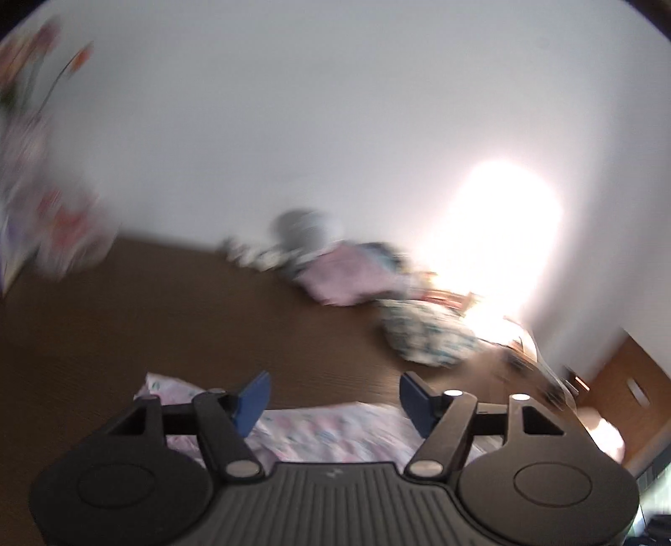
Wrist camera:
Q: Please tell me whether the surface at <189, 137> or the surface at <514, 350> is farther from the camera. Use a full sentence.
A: Of the surface at <189, 137> and the surface at <514, 350>, the one with the larger depth is the surface at <514, 350>.
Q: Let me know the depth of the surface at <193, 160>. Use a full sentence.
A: The surface at <193, 160> sits 50.3cm from the camera.
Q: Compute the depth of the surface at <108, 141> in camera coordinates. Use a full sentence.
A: The photo places the surface at <108, 141> at a depth of 42.4cm.
